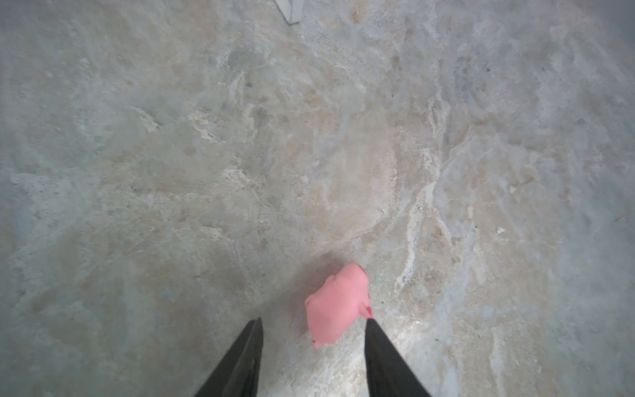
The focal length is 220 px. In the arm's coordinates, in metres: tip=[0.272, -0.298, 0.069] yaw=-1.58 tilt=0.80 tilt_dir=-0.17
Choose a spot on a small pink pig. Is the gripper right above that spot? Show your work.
Small pink pig: at (336, 306)
Spot straight below the gripper: (299, 310)
Offset right in the image ≈ 0.019 m
Offset up in the image ≈ 0.004 m
Image right, in the arm's axes = (cos(yaw), sin(yaw)) = (cos(-1.58), sin(-1.58)) = (-0.009, -1.000)
Image up, in the arm's axes = (-sin(yaw), cos(yaw)) = (1.000, -0.009)
Move = offset right * image right + offset up * image up = 0.019 * (-0.009, -1.000) + 0.004 * (1.000, -0.009) = (0.004, -0.019) m
New position = tip + move = (0.272, -0.298) + (0.004, -0.019) = (0.276, -0.317) m
Length of the move = sqrt(0.004^2 + (-0.019)^2) = 0.019 m
Lined up (within 0.02 m)? 0.019 < 0.02, so yes
